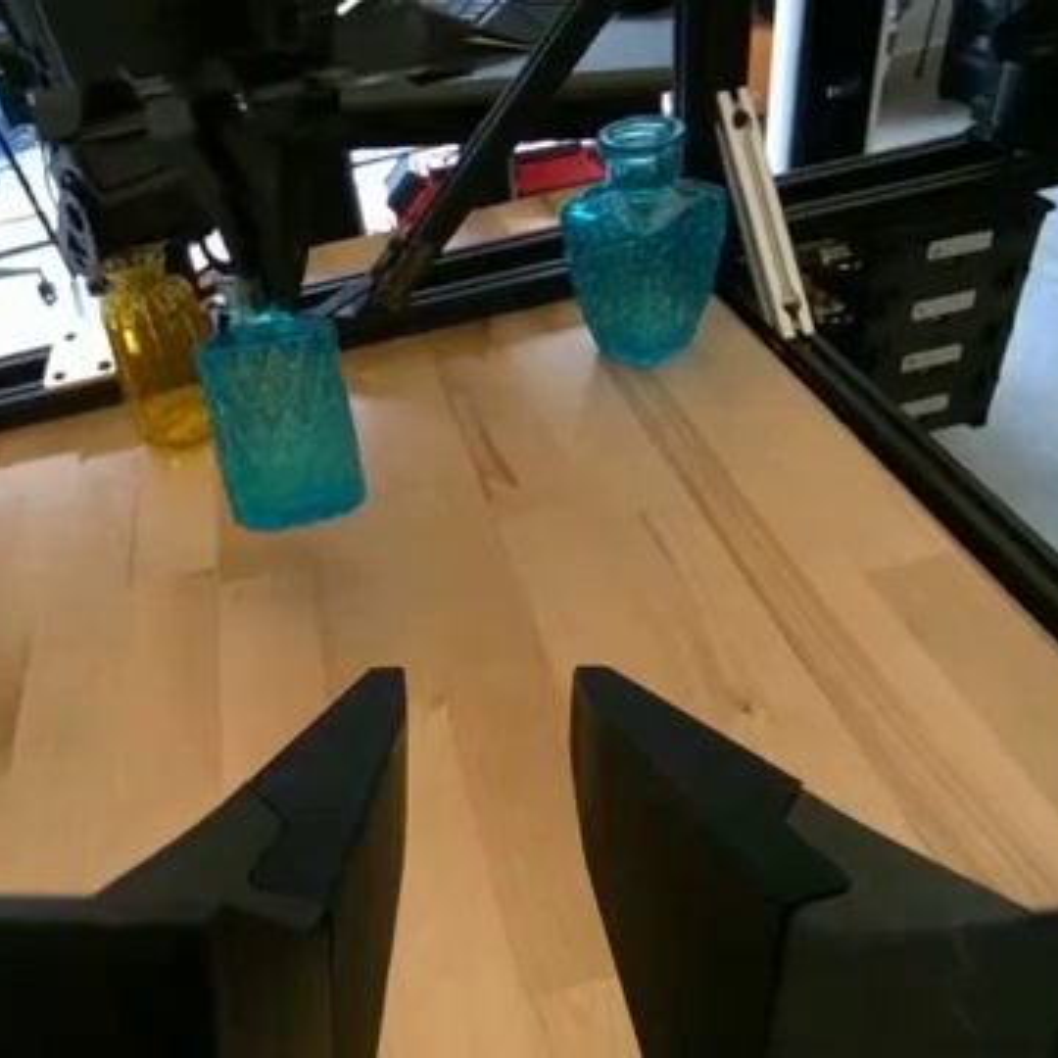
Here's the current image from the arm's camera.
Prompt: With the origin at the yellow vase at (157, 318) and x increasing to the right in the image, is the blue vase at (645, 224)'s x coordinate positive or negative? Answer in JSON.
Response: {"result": "positive"}

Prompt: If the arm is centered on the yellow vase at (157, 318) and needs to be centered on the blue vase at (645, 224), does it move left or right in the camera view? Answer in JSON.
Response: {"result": "right"}

